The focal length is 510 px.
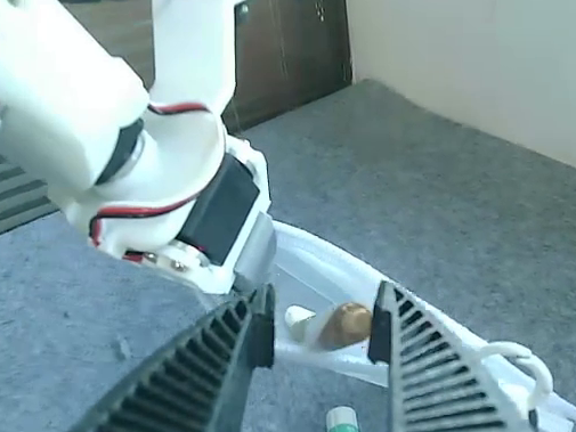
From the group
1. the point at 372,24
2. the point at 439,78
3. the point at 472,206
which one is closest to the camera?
the point at 472,206

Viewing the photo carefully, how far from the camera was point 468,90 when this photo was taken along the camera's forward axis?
599 millimetres

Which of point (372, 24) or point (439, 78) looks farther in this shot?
point (372, 24)

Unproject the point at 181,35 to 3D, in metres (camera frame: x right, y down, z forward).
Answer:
(-0.035, -0.060, 0.172)

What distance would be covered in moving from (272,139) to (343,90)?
165 mm

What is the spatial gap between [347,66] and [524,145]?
31.4 cm

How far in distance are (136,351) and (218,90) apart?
317 mm

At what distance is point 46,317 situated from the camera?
0.483m

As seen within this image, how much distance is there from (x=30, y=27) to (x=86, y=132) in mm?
26

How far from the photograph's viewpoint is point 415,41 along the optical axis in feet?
2.098

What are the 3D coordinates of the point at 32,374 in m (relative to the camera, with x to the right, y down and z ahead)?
(-0.206, 0.128, 0.430)

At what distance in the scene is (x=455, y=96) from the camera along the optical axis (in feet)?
2.037

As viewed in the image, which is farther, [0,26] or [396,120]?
[396,120]

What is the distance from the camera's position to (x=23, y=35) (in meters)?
0.111

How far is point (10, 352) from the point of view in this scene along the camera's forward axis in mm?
454

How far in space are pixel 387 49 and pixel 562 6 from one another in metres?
0.267

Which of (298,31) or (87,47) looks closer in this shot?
(87,47)

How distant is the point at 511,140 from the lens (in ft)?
1.890

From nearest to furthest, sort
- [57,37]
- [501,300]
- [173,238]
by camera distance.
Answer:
1. [57,37]
2. [173,238]
3. [501,300]

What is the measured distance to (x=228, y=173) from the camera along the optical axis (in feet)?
0.527

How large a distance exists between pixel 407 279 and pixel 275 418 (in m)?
0.160

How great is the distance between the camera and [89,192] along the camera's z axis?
0.157 meters

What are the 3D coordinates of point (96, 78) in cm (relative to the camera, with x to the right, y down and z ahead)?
(-4.7, -3.4, 12.7)
